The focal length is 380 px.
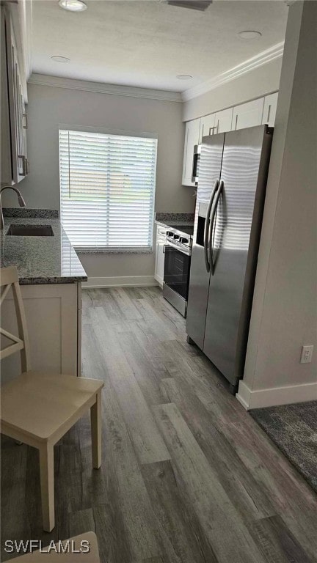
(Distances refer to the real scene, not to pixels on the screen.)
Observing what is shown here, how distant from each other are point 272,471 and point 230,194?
1765 mm

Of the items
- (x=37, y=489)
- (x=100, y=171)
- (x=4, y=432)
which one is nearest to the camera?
(x=4, y=432)

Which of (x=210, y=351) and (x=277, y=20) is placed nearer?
(x=277, y=20)

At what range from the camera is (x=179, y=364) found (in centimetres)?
316

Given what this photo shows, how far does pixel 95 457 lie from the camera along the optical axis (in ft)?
6.35

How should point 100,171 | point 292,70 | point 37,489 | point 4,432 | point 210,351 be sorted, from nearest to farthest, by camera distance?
point 4,432 < point 37,489 < point 292,70 < point 210,351 < point 100,171

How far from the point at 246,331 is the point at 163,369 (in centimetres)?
80

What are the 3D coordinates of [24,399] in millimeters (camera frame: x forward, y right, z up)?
(1644, -584, -514)

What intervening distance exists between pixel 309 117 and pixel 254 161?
38cm

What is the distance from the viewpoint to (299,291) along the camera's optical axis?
2.48 m

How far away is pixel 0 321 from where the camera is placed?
1.92 meters

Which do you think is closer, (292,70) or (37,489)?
(37,489)

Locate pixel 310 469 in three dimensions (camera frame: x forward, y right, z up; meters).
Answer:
(2.04, 0.82, -1.02)

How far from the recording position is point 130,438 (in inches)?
87.4

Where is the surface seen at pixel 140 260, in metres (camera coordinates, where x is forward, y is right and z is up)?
(5.35, -0.26, 0.30)

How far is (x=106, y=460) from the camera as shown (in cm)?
203

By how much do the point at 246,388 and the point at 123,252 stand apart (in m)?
3.06

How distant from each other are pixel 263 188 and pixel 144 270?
3.17 metres

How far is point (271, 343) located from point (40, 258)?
1597mm

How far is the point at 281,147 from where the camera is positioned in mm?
2207

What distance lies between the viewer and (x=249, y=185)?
243cm

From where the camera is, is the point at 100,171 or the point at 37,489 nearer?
the point at 37,489

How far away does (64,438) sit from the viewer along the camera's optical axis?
218 cm
